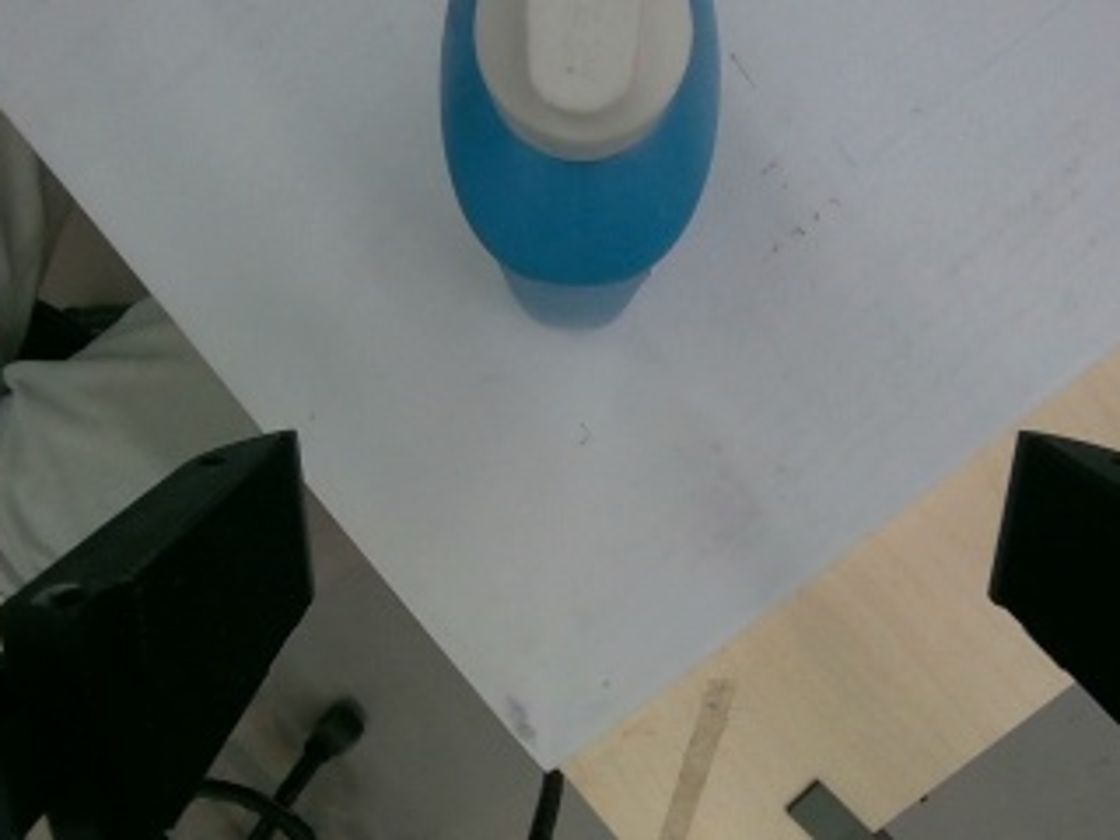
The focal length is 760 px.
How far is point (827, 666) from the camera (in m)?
0.33
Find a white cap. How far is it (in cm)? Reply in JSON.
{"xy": [582, 61], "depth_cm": 10.4}
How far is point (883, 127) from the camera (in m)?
0.30
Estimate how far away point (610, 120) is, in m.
0.11
